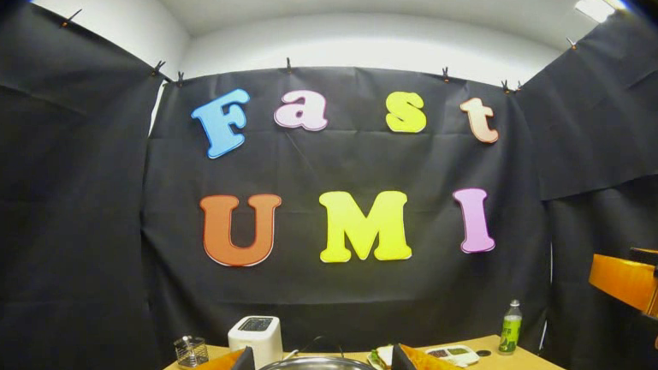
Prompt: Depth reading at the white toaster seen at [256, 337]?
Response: about 577 mm

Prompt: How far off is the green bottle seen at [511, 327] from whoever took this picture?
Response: about 573 mm

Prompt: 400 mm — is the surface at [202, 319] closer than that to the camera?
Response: nope

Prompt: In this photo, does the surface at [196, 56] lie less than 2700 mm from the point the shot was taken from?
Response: yep

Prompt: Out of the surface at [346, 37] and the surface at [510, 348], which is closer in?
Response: the surface at [510, 348]

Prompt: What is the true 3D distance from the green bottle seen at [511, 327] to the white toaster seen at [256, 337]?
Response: about 743 mm

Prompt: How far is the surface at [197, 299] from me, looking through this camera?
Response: about 862 mm

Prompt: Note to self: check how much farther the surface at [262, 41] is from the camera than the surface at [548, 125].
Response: about 493 mm

